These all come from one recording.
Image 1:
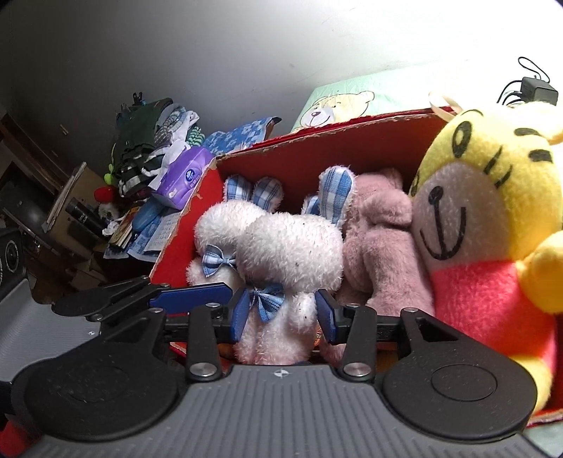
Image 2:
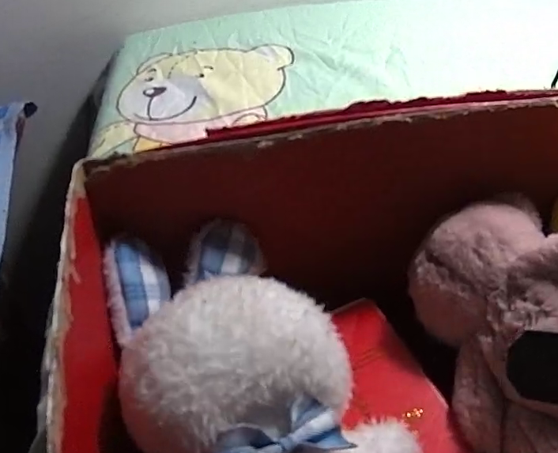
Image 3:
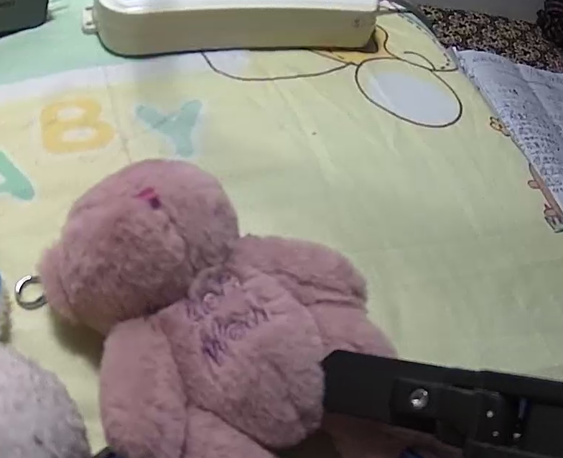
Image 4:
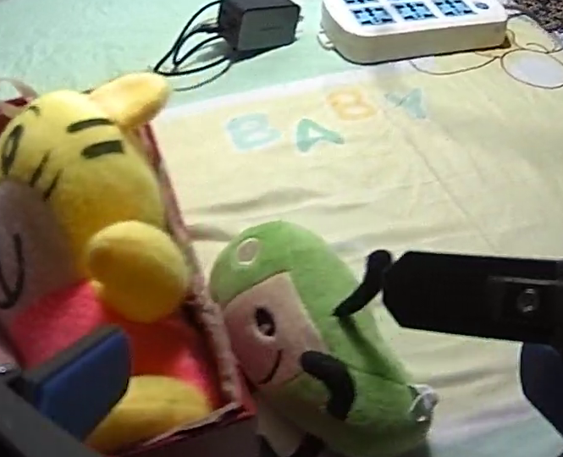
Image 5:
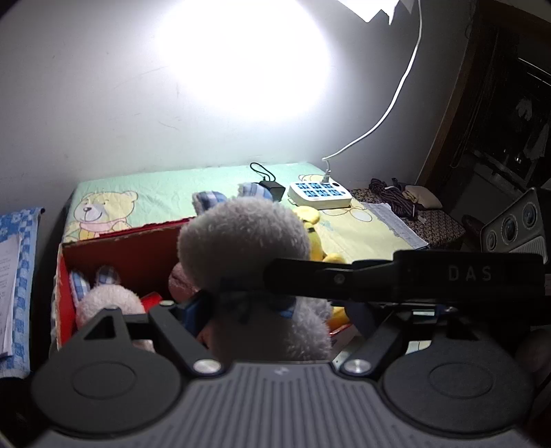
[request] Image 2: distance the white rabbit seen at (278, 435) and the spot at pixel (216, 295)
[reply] 1.8 inches
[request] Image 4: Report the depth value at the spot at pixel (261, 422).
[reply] 12.1 inches
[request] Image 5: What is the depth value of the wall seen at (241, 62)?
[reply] 22.2 inches
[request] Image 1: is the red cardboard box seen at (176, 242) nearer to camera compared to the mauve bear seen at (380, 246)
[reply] No
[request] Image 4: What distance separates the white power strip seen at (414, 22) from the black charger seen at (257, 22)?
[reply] 5.5 inches
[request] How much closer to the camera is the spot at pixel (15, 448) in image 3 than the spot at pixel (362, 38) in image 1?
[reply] 13.4 inches
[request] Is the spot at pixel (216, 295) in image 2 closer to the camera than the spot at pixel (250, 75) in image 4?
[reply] Yes
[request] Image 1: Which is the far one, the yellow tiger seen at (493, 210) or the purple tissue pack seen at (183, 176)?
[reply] The purple tissue pack
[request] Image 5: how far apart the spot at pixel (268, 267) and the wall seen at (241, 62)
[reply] 25.3 inches
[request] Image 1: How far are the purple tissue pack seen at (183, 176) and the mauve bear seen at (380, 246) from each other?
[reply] 20.3 inches
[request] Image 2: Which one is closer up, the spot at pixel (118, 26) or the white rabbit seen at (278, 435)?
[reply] The white rabbit seen at (278, 435)
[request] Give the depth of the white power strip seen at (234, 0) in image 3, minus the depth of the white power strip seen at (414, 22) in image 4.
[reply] -9.8 inches
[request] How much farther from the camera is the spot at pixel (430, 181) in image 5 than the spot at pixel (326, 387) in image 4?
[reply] 46.6 inches
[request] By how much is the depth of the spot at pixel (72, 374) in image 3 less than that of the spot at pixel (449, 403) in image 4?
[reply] 6.0 inches
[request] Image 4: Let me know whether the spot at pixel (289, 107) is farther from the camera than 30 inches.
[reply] No
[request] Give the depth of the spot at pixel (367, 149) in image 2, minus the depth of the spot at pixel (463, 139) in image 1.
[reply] 4.9 inches
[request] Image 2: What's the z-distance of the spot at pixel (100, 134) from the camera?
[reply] 18.3 inches
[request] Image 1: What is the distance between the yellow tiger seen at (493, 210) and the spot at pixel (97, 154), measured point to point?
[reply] 67.5 inches
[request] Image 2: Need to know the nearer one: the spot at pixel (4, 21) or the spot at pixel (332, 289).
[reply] The spot at pixel (332, 289)
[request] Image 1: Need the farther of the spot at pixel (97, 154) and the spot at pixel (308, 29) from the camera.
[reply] The spot at pixel (97, 154)
